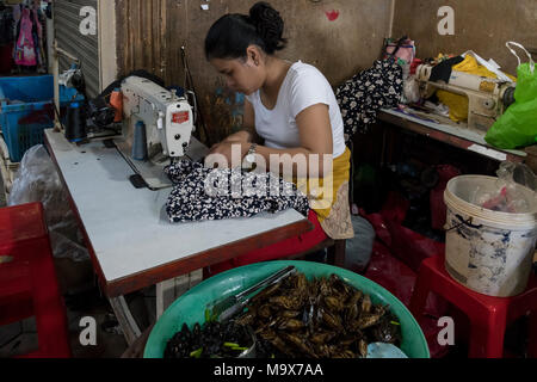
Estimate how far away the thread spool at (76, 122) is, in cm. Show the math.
Edges: (76, 101), (76, 143)
Real size ~ 19.8 cm
Size in pixels = 143 - 101 = 42 px
Focal length ~ 440 px
Depth = focal length * real size / size in pixels = 440 * 19.8 / 42 = 207.4 cm
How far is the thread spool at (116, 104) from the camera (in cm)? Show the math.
Edges: (116, 90), (115, 122)
Real size ~ 14.8 cm
Size in pixels = sqrt((116 - 115)**2 + (122 - 90)**2) = 32 px
Depth = focal length * real size / size in pixels = 440 * 14.8 / 32 = 203.5 cm
